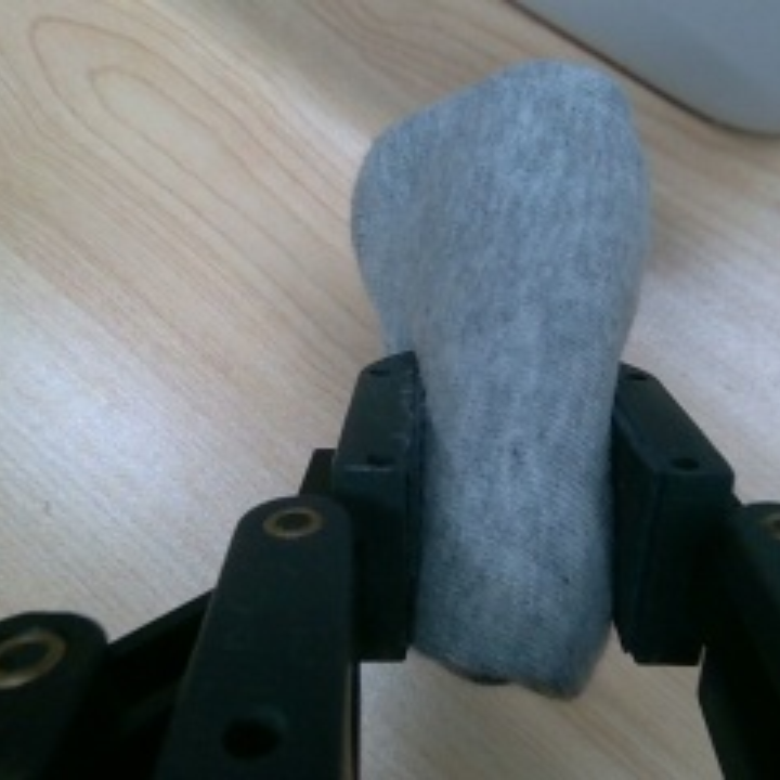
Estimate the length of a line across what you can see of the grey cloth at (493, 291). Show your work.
Physical span ≈ 7.2 cm
Endpoints: (456, 670), (515, 68)
Apparent span = sqrt((515 - 456)^2 + (670 - 68)^2) = 605 px
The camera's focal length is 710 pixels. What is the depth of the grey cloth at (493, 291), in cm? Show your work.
Distance from the camera = focal length * physical span / apparent span = 710 * 7.2 / 605 = 8.4 cm
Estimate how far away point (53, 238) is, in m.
0.170
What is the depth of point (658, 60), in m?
0.154
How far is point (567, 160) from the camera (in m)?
0.083
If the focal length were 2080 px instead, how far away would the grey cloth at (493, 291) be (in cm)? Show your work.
Distance from the camera = focal length * physical span / apparent span = 2080 * 7.2 / 605 = 24.8 cm
